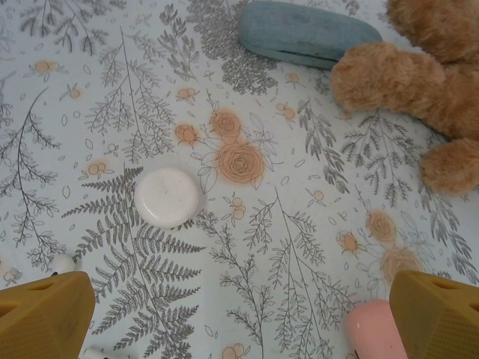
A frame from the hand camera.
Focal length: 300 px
> In camera terms, the target is the tiny white bud at (61, 263): what left/right, up/down and forward/back move should the floral cloth at (299, 247) make to get there? I need it in inches.
left 7.0 / down 0.1 / back 1.7
> Could you work out how the tiny white bud at (61, 263) must move to reach the pink case at (372, 329), in terms of the camera's left/right, up/down and forward/back? I need it in inches.
right 8.8 / down 2.0 / forward 0.3
> What camera-frame translation would place the tiny white bud at (61, 263) exactly where the round white case at (167, 197) is (left/right, up/down, forward/back)? I need it in inches.
right 2.7 / up 1.8 / forward 1.0
